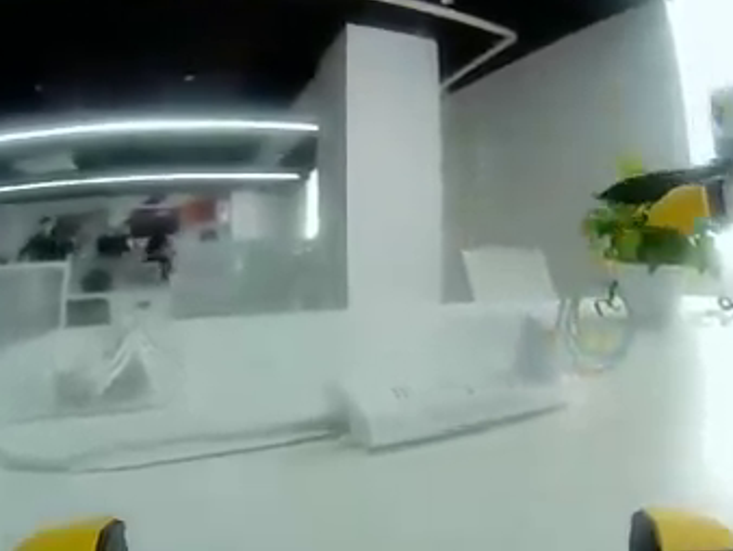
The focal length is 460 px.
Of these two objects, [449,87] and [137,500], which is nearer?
[137,500]

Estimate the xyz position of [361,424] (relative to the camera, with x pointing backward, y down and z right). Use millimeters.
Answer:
(-304, 101, -4)

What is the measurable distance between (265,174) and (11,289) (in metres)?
2.71

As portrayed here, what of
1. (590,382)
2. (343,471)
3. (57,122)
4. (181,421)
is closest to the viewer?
(343,471)

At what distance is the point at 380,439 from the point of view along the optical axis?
295 millimetres

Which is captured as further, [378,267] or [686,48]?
[378,267]

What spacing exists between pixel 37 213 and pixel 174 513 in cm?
430.8

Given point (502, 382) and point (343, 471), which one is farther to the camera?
point (502, 382)

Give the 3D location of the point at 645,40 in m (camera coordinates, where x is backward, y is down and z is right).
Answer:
(-2.005, -1.361, 1.559)

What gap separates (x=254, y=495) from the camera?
226 millimetres

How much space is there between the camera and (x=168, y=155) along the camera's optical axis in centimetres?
370.0

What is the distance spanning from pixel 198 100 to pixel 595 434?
13.875 feet

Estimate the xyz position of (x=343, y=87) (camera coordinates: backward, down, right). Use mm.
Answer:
(-2923, -1265, -152)

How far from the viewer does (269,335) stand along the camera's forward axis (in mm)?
664

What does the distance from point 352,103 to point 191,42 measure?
141.4 cm

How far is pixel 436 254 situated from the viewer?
3.07 metres

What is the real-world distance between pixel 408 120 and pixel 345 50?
65.6 centimetres

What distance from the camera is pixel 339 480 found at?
9.78 inches

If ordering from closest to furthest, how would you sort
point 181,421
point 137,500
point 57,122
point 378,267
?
point 137,500 < point 181,421 < point 378,267 < point 57,122

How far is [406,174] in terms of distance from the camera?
2985 mm

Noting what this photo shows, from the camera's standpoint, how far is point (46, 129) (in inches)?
131.50

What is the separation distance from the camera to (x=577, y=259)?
2.58 meters

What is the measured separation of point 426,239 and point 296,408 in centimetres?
274.0
